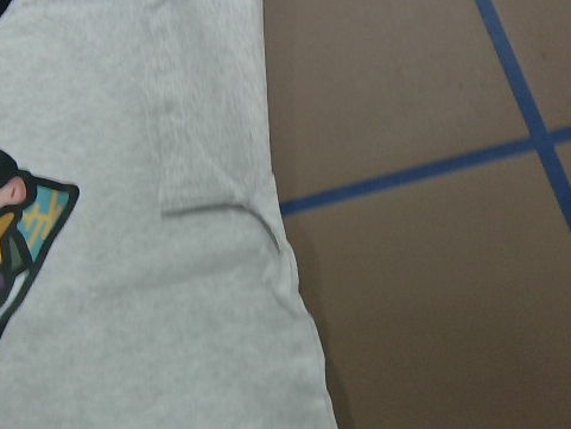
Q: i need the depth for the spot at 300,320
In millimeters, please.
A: 342
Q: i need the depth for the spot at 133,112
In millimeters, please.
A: 408
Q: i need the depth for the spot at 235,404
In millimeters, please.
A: 337
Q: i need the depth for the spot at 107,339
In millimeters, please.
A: 363
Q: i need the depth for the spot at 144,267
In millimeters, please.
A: 371
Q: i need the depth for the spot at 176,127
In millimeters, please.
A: 395
